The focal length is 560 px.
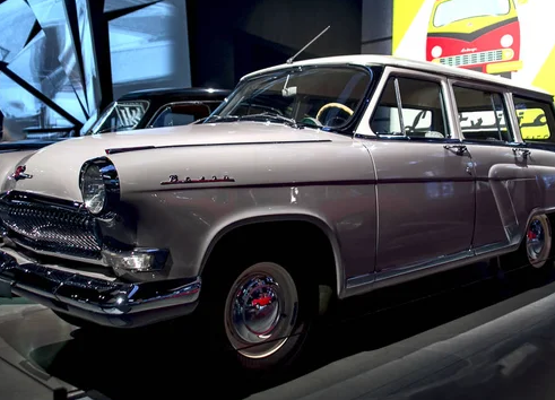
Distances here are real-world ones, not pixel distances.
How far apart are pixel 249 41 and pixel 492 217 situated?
6.64 metres

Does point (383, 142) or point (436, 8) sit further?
point (436, 8)

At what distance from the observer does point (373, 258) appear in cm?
293

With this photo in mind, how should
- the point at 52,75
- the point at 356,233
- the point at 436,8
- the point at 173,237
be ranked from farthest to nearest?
1. the point at 52,75
2. the point at 436,8
3. the point at 356,233
4. the point at 173,237

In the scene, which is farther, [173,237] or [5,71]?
[5,71]

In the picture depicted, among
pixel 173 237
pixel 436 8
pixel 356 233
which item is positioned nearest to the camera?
pixel 173 237

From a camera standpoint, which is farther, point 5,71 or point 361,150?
point 5,71

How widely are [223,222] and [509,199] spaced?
2.46m

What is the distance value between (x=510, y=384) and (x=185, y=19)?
30.3ft

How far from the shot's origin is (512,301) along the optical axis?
4050 millimetres

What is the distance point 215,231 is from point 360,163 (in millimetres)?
920

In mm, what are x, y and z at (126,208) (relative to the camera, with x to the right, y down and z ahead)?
(-588, 33, 2208)

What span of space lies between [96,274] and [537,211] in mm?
3408

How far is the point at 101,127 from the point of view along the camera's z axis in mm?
5759

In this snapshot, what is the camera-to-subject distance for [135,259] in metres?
2.22

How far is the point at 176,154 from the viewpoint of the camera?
2356mm

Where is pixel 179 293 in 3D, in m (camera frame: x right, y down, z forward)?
(-0.39, 0.37, 2.25)

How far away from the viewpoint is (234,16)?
9.65 m

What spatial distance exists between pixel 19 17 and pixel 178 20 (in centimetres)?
395

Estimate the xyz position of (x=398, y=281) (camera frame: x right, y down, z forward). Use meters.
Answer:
(0.68, 0.46, 3.14)

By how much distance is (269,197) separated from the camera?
8.25 feet

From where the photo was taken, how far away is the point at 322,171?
2.72 meters

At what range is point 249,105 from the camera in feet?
12.0
